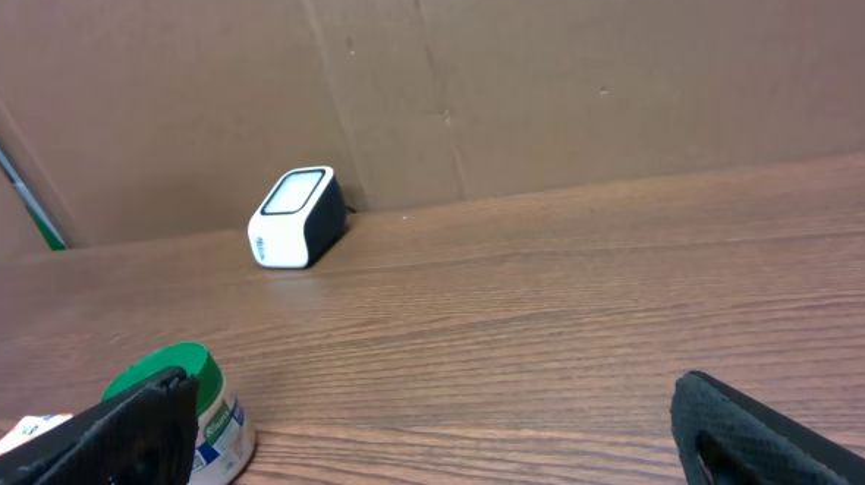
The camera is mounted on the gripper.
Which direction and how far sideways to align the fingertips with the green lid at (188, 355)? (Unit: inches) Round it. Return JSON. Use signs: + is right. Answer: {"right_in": -7}
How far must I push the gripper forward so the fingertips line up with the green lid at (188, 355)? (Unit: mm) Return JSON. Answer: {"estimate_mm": 175}
